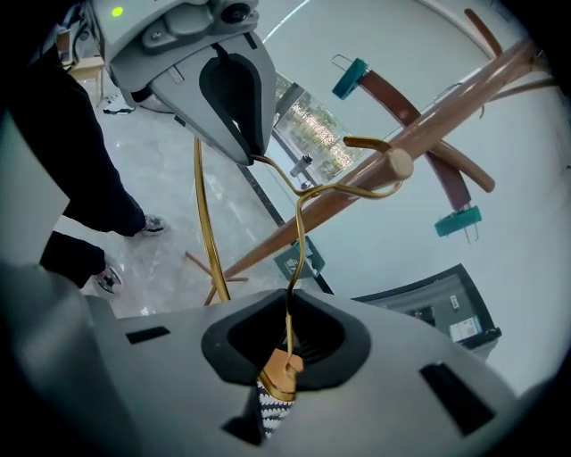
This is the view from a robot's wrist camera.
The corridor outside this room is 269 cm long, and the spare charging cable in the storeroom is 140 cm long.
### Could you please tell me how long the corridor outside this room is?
269 cm

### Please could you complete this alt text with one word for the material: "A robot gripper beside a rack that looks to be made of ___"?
Wood

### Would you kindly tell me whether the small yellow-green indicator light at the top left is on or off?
It is on

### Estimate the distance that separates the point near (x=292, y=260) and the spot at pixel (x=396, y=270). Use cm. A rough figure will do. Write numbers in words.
Seventy-six centimetres

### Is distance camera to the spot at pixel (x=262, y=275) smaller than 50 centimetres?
No

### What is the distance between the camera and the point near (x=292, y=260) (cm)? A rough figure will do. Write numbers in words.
Ninety-one centimetres

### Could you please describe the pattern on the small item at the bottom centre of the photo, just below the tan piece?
Dark and white stripes

